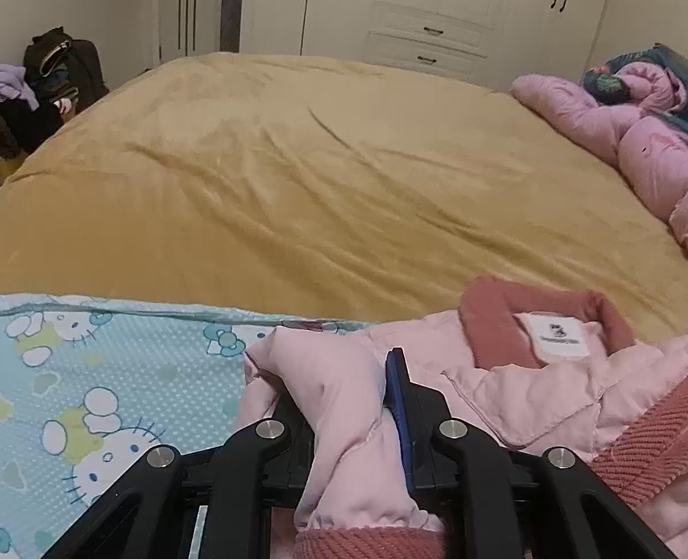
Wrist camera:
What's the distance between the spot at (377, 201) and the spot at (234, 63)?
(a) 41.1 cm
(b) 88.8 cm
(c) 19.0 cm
b
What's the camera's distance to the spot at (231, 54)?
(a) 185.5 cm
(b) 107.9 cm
b
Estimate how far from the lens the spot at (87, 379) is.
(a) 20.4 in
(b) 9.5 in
b
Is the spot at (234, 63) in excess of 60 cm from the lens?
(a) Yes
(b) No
a
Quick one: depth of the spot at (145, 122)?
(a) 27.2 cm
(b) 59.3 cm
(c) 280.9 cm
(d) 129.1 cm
b
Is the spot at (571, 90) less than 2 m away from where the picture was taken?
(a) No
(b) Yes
b
